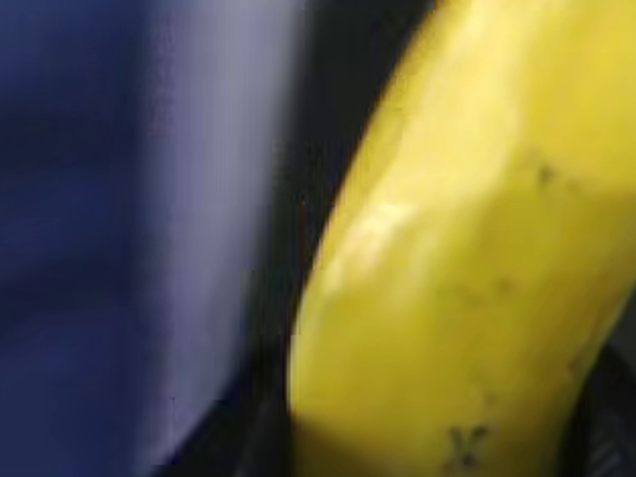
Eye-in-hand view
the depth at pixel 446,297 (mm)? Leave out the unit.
84

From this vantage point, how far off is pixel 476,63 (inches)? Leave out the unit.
3.0

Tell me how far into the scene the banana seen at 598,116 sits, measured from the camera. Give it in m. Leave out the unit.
0.077

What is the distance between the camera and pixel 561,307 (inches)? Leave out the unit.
3.4

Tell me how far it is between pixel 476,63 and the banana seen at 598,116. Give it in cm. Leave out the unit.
1.1

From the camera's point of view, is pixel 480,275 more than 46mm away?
yes

